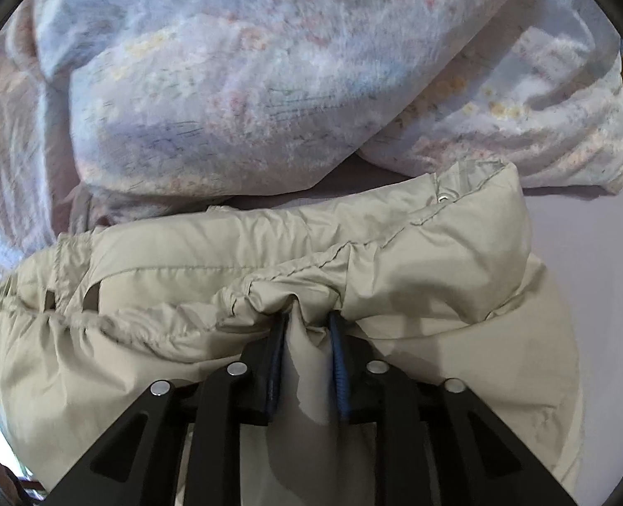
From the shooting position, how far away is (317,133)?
12.1 centimetres

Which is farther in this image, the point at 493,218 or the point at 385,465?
the point at 493,218

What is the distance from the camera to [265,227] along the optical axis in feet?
0.416

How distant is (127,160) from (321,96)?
122mm

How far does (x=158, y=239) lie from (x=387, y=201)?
120 millimetres

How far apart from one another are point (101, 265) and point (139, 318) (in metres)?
0.045

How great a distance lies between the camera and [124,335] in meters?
0.102

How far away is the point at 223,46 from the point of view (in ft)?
0.280

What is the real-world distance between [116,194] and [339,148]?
153 millimetres

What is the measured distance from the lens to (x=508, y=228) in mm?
89

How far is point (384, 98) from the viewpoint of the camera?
10.2 centimetres

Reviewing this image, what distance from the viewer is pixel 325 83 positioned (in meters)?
0.096

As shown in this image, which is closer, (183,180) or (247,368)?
(247,368)

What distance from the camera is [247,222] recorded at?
0.422ft

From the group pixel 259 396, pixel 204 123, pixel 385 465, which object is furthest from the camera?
pixel 204 123

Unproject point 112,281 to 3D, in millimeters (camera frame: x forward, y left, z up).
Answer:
(108, 109, -15)

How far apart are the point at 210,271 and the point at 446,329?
0.118m

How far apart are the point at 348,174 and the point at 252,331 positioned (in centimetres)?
13.0

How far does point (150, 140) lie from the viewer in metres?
0.114

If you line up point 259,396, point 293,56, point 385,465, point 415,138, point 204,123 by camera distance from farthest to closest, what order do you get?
point 415,138
point 204,123
point 293,56
point 259,396
point 385,465

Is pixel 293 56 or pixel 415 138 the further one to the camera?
pixel 415 138

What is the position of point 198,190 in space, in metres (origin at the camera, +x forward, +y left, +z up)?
(0.150, 0.073, 0.040)

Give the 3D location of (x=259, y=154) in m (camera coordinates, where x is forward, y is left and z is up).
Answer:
(0.130, 0.028, 0.054)
